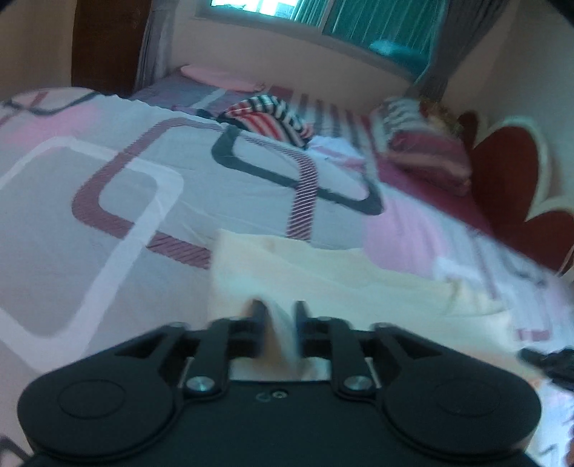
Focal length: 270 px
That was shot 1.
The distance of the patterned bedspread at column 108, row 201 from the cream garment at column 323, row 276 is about 22.8 centimeters.
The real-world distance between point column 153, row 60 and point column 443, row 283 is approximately 199.0 centimeters.
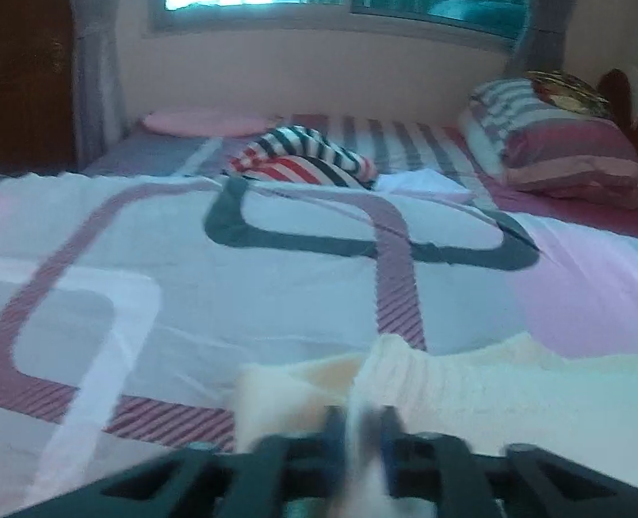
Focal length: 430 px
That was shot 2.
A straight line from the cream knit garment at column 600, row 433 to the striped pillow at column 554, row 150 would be 116.1 centimeters long.
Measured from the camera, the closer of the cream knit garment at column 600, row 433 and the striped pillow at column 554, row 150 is the cream knit garment.
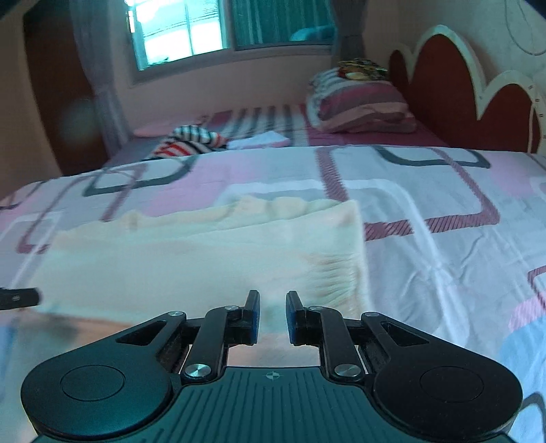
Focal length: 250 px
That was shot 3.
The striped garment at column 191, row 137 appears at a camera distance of 86.5 centimeters.
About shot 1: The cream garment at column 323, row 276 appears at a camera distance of 24.3 centimeters.
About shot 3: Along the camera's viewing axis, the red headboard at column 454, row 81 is 78.1 centimeters out.
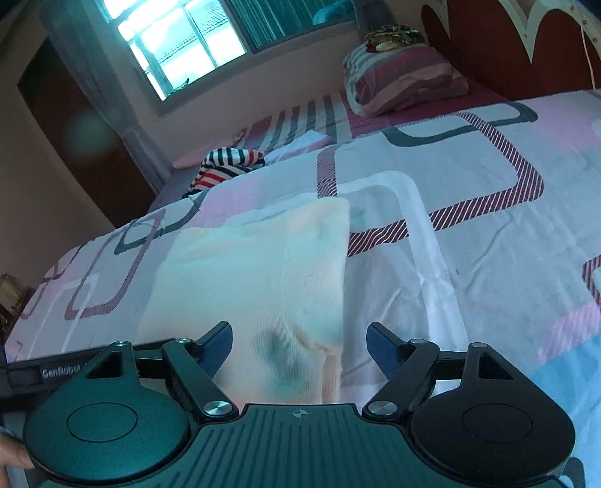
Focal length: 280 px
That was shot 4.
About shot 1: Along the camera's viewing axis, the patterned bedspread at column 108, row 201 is 22.8 centimeters out.
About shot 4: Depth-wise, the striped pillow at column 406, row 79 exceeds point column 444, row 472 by 87.9 centimeters.
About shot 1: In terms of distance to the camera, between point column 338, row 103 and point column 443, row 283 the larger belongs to point column 338, row 103.
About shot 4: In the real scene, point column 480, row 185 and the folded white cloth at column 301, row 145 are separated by 91.3 centimeters, point to point.
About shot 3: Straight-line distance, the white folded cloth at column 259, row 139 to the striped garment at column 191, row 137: 32.1 centimeters.
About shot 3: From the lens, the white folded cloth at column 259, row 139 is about 106.8 centimeters away.
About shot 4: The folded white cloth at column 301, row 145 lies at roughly 104.1 centimeters from the camera.
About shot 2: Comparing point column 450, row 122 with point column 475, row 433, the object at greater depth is point column 450, row 122.
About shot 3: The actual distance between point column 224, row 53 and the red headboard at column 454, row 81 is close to 150.2 centimeters.
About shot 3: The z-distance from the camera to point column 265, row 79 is 158.7 centimeters.
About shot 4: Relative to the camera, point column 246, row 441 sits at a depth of 4.6 centimeters.
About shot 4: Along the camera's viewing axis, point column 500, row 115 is 29.2 centimeters out.
